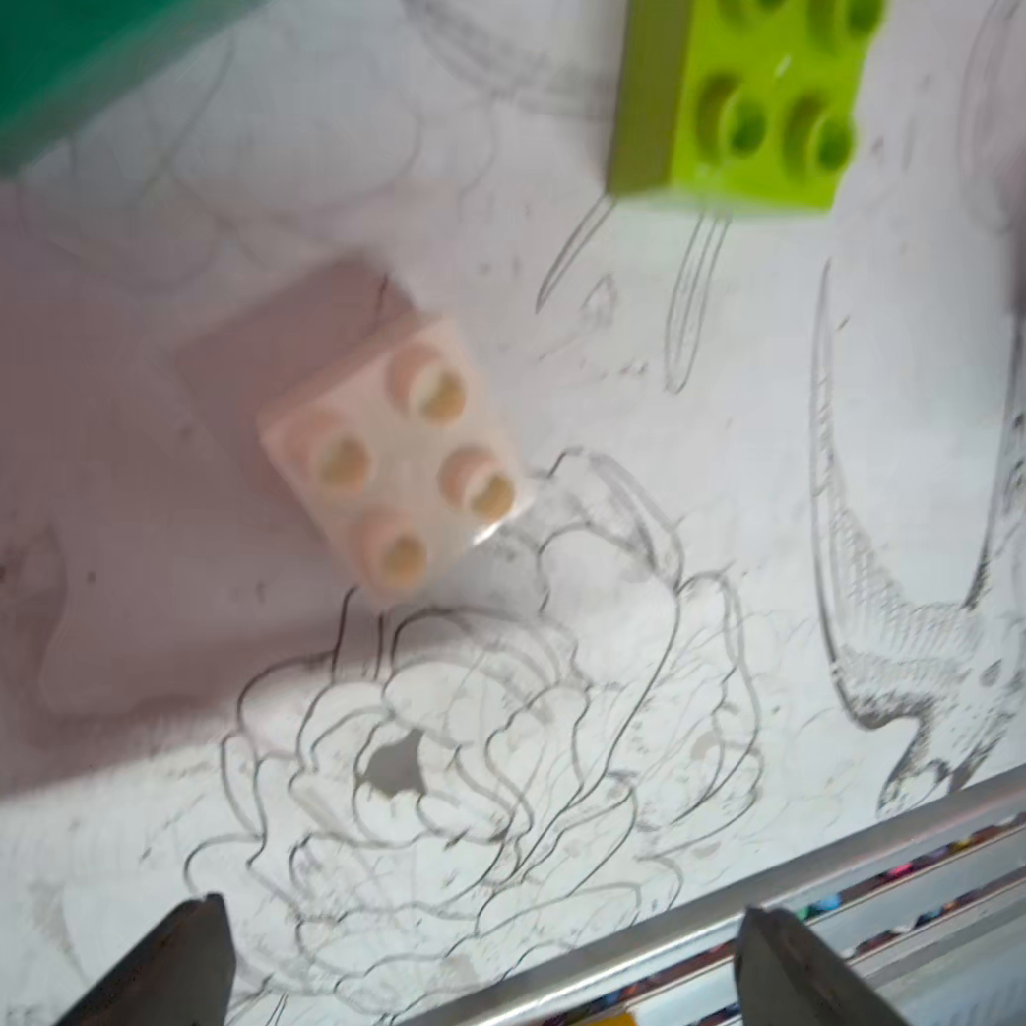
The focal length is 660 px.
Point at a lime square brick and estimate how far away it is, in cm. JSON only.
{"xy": [740, 80], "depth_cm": 9.6}
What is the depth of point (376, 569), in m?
0.099
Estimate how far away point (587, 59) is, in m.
0.106
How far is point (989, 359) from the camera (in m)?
0.158
